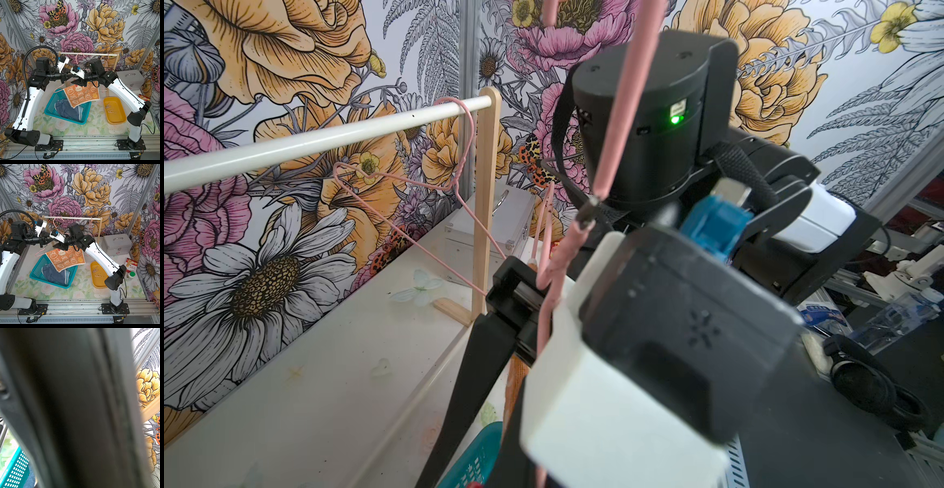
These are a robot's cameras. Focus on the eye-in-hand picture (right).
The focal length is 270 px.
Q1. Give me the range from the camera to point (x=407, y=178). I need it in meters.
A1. approx. 0.689 meters

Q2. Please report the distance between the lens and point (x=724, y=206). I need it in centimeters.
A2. approx. 6.1 centimeters

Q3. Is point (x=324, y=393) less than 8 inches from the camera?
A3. no

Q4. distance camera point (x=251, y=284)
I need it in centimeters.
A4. approx. 43.2 centimeters

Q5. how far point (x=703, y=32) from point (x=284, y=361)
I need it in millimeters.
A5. approx. 1010 millimeters

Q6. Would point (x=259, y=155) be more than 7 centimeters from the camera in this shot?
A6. yes

